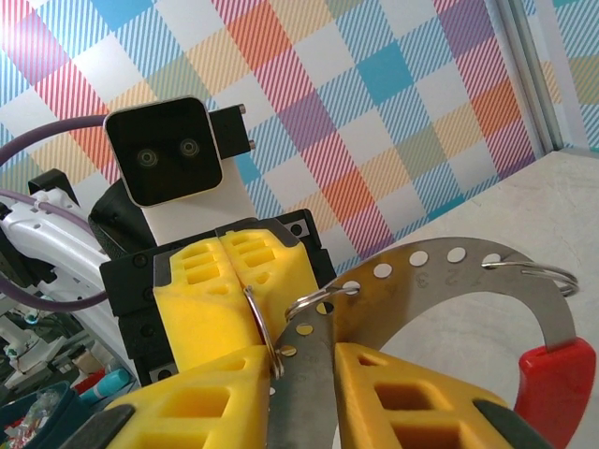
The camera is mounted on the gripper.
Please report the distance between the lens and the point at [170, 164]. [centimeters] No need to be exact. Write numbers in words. Sixteen centimetres.
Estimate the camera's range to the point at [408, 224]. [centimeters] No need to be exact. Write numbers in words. Eighty-one centimetres.
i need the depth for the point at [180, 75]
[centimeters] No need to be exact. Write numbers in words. Sixty-six centimetres.
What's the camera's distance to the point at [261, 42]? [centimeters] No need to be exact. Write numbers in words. Sixty-six centimetres.
